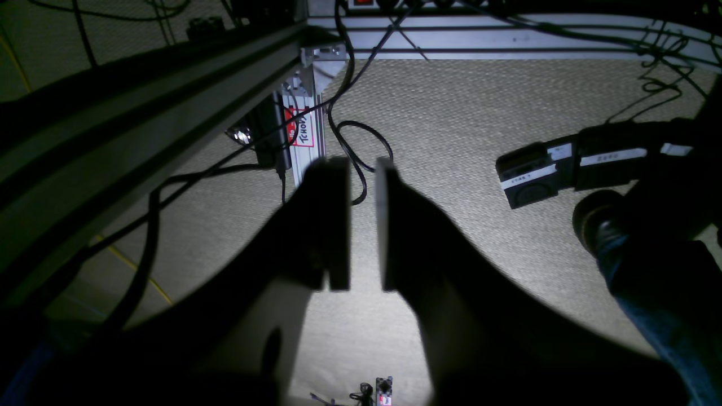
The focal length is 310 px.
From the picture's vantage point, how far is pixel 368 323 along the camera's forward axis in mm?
1094

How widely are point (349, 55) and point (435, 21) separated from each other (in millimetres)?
145

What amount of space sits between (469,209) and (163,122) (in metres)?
0.680

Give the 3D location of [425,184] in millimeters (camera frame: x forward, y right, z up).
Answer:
(738, 150, 47)

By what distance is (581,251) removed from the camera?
30.84 inches

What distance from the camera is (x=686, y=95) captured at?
0.567 meters

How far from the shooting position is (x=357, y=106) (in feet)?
2.148

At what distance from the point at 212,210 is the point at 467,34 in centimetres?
77.2

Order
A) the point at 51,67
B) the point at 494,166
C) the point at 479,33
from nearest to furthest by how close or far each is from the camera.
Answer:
1. the point at 479,33
2. the point at 494,166
3. the point at 51,67

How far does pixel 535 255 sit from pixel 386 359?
0.720 metres

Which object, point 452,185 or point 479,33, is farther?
point 452,185

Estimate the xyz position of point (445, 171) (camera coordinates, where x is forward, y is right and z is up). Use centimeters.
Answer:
(71.0, 19.2, 7.4)

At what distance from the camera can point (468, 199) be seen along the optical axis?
74.5cm

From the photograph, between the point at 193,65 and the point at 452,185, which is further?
the point at 452,185

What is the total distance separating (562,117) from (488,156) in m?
0.153

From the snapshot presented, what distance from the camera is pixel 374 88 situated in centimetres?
63.0

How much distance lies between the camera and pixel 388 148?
69.5 centimetres

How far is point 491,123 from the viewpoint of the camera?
63.3 cm

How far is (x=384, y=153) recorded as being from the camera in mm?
705

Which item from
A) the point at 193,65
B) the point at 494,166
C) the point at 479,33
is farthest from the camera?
the point at 494,166

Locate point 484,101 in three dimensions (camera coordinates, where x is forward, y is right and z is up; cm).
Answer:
(61.3, 24.2, 20.3)

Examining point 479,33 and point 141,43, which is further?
point 141,43

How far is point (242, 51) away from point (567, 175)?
61.5 centimetres
